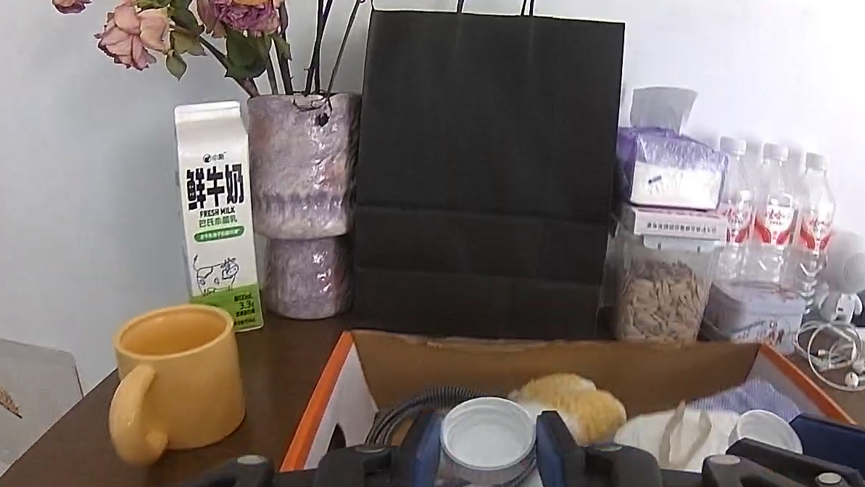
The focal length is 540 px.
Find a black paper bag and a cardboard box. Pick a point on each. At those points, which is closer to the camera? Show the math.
Black paper bag: at (486, 120), depth: about 50.8 cm
Cardboard box: at (374, 369), depth: about 39.0 cm
Comparison: 39.0 < 50.8
Closer to the camera: cardboard box
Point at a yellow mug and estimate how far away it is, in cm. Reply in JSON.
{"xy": [180, 388], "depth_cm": 31.9}
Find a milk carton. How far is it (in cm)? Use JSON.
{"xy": [209, 133], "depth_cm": 45.8}
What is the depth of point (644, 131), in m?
0.494
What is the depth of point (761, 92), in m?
0.588
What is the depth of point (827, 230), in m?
0.592
